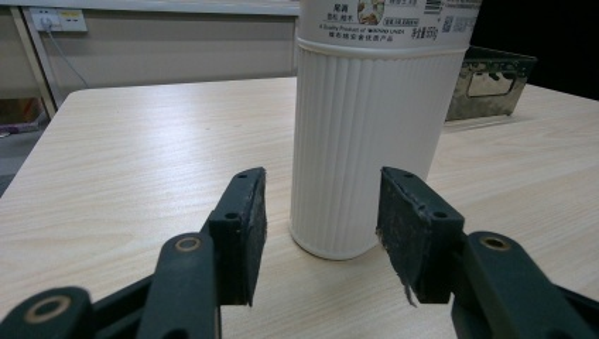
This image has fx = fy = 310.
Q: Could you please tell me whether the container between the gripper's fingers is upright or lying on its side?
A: It is upright.
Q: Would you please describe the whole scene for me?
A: A dark two-fingered gripper reaches over a light wood-grain table, with a ribbed white container between its fingers. A dark, worn-looking box with a pale panel on its side sits behind the container on the right. In the background on the left, there is a wall socket with something plugged in and a cable hanging down.
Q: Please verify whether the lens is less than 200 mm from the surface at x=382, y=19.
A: yep
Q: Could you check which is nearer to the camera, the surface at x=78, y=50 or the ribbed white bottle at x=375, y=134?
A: the ribbed white bottle at x=375, y=134
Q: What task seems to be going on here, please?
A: Grasping or releasing a white container.
